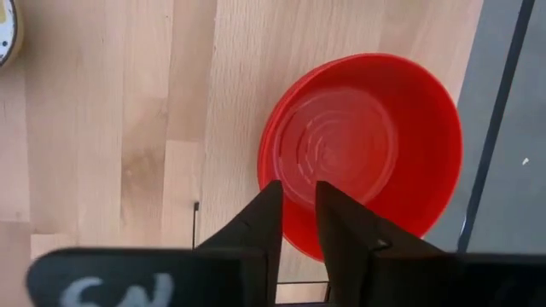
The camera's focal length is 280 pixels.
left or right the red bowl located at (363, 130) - Right
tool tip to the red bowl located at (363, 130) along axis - 90 millimeters
